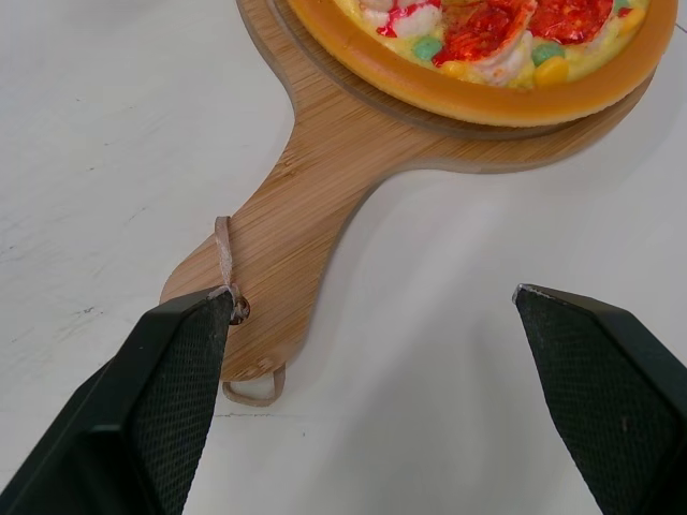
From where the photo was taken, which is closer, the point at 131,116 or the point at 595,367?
the point at 595,367

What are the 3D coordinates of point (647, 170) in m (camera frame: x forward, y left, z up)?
(0.184, -0.133, 0.039)

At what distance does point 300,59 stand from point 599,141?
13.2 centimetres

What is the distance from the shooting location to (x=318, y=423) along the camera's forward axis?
135mm

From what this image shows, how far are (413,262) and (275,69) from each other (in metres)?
0.09

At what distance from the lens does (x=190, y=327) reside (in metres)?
0.08

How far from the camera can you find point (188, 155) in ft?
0.51

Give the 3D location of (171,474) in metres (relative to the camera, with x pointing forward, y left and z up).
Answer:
(0.067, 0.028, -0.035)

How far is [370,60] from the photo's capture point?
5.46 inches

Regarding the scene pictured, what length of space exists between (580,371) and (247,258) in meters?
0.09

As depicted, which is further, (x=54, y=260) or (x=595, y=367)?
(x=54, y=260)

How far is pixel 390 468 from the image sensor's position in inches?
5.19

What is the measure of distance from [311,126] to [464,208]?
66mm

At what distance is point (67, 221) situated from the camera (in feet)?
0.47

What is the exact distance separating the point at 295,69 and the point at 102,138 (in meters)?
0.07

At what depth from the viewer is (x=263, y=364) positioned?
12.4cm

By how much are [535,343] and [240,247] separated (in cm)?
8.8

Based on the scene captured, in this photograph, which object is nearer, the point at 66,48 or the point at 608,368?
the point at 608,368

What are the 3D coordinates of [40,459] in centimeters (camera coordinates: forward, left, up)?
(5.4, 3.9, -2.6)

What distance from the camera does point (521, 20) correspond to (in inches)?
5.31

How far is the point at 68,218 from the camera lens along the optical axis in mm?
143
